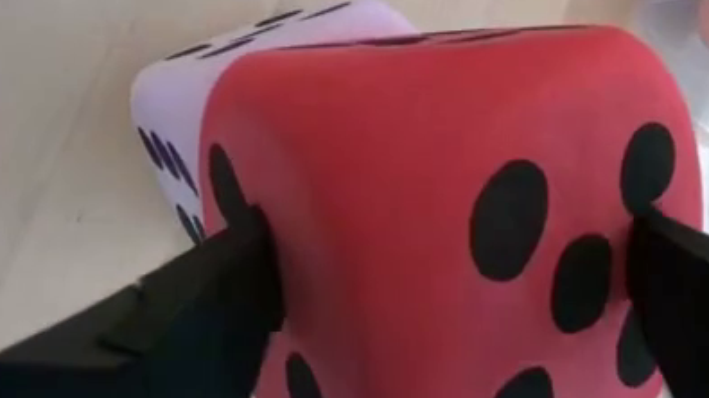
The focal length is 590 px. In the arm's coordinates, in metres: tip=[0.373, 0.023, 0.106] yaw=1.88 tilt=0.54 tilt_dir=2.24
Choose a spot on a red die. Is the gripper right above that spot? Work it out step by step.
Red die: pixel (451, 226)
Spot straight below the gripper: (458, 232)
Error right in the picture ≈ -0.018 m
Error up in the picture ≈ 0.012 m
Picture right, in the arm's axes = (cos(yaw), sin(yaw)) = (cos(1.88), sin(1.88)) = (-0.304, 0.953)
Picture up, in the arm's axes = (-sin(yaw), cos(yaw)) = (-0.953, -0.304)
Move = error right × picture right + error up × picture up = -0.018 × (-0.304, 0.953) + 0.012 × (-0.953, -0.304) = (-0.006, -0.021) m
New position = tip + move = (0.373, 0.023) + (-0.006, -0.021) = (0.367, 0.002) m
Distance to move = √((-0.006)² + (-0.021)²) = 0.022 m
Lined up (within 0.02 m)? 0.022 ≥ 0.02, so no
